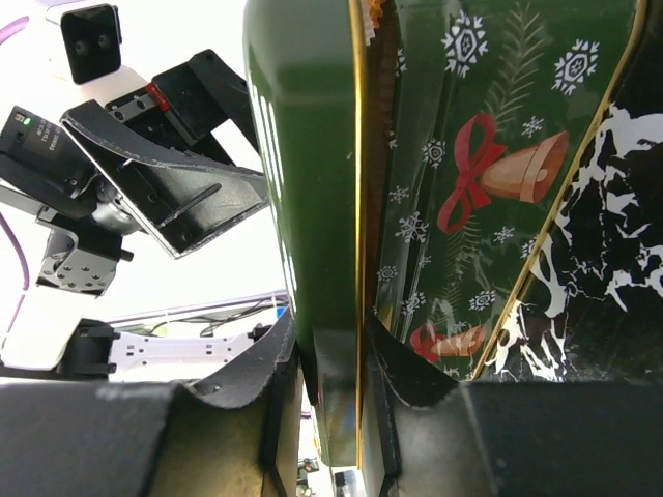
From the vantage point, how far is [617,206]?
0.324ft

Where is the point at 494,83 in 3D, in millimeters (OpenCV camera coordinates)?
(34, -36, 86)

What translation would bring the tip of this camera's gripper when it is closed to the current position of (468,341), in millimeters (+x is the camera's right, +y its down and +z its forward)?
(55, 16, 13)

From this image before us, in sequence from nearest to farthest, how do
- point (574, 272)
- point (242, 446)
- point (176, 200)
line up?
point (242, 446), point (574, 272), point (176, 200)

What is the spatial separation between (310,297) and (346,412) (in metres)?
0.056

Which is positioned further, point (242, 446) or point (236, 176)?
point (236, 176)

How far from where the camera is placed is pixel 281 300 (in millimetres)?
1024

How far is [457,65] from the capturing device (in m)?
0.082

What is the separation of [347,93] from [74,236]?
355 millimetres

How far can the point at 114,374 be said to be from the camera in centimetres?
54.0

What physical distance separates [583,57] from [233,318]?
3.308 ft

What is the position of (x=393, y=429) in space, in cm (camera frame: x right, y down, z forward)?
(1.0, 3.2, 7.2)

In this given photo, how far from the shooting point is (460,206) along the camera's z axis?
0.110 metres

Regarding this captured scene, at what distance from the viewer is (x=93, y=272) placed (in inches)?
14.48

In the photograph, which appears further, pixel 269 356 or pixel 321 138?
pixel 269 356

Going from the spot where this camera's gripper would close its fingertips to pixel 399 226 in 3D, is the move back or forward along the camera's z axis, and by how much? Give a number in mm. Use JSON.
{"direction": "back", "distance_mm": 37}

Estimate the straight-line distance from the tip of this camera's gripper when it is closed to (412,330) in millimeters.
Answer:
32

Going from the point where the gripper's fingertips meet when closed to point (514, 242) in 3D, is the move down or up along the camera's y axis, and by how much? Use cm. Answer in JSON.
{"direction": "up", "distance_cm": 2.2}

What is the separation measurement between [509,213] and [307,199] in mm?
69

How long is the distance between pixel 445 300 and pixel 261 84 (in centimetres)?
10.2

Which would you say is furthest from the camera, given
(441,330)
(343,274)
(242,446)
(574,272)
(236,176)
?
(236,176)

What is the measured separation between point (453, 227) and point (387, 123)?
4.0cm

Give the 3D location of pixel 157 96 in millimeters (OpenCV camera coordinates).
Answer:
(-123, -109, 280)

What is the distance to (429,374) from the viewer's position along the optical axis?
8.0 cm

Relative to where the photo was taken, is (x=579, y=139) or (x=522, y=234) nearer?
(x=579, y=139)

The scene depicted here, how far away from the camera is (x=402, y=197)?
10.5 centimetres

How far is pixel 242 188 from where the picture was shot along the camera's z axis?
226mm
